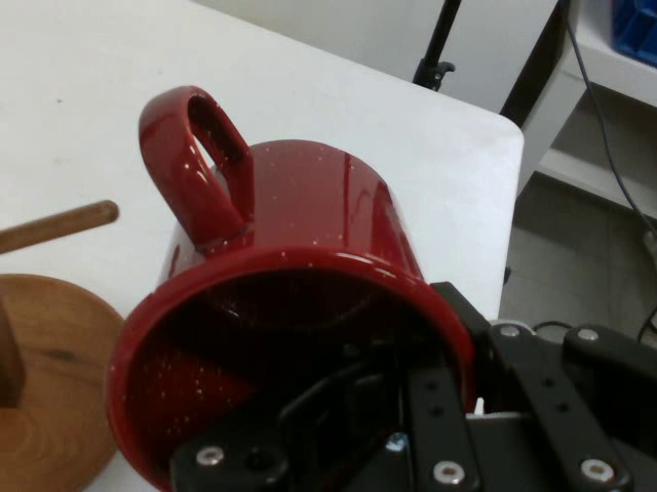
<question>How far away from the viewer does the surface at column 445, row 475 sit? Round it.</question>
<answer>10 cm</answer>
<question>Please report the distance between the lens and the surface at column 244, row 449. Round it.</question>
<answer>11 cm</answer>
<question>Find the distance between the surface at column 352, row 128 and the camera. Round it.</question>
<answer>55 cm</answer>
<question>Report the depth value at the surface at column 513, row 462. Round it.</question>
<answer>11 cm</answer>
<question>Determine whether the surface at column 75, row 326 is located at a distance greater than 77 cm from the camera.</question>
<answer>no</answer>
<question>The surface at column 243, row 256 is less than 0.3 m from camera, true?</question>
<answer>yes</answer>
